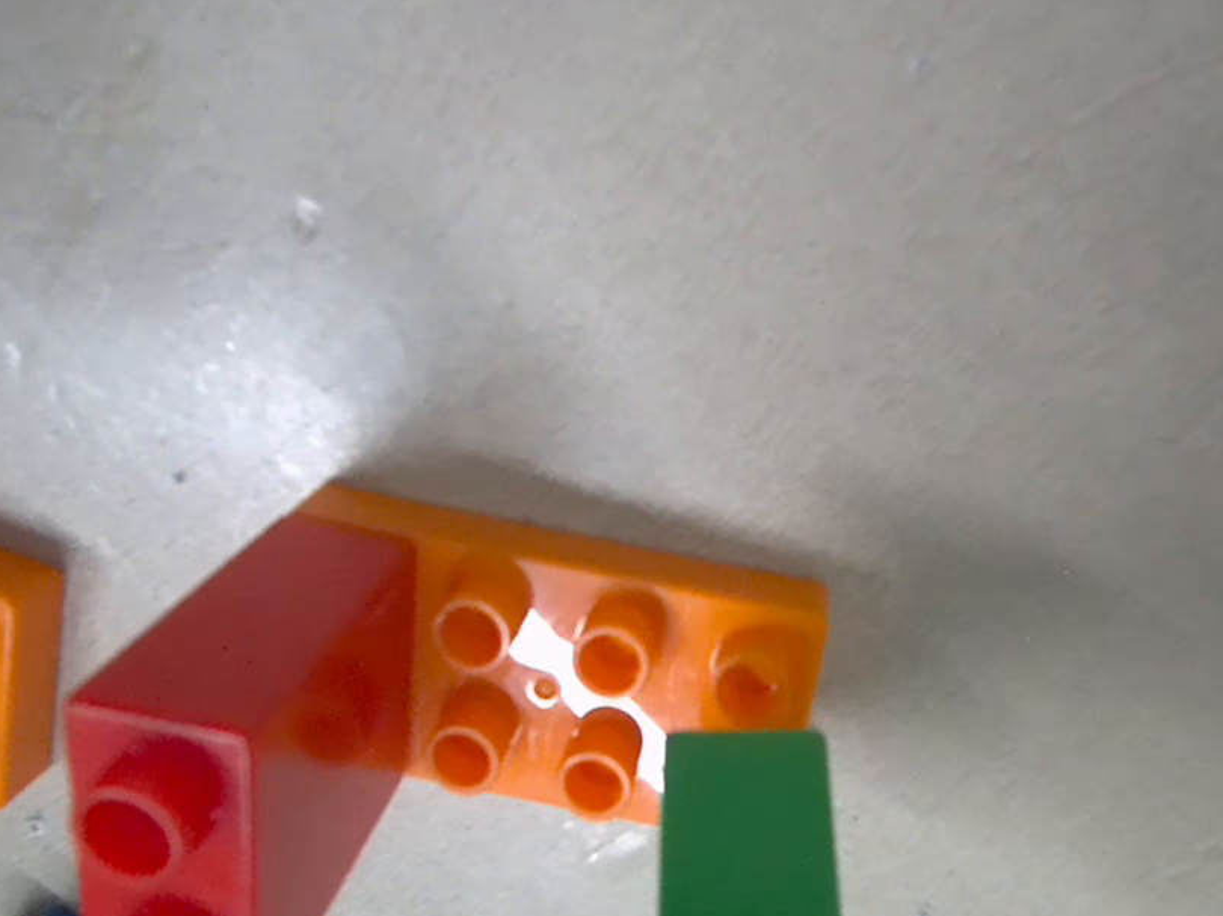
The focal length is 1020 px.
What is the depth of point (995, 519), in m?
0.124
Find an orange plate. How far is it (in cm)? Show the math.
Location: (588, 649)
Endpoints: (519, 797), (572, 534)
Size in pixels = sqrt((572 - 519)^2 + (797 - 534)^2) = 268 px
Actual size: about 3.3 cm
Distance from the camera = focal length * actual size / size in pixels = 1020 * 3.3 / 268 = 12.6 cm
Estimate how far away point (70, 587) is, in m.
0.135
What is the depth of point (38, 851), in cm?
15.1
